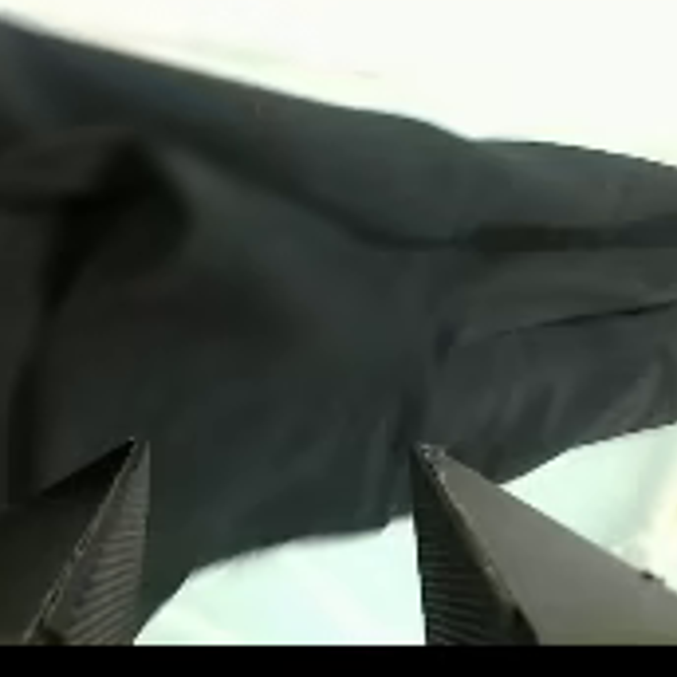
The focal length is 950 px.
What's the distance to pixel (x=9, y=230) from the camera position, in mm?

248 millimetres.

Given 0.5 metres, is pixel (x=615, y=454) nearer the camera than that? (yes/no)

No.

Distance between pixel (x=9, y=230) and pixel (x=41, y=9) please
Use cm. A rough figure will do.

6 centimetres.

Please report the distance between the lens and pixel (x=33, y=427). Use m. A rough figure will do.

0.27 metres.

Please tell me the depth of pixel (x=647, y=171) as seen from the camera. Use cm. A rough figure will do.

49 centimetres.

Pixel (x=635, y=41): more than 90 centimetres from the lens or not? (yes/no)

No.

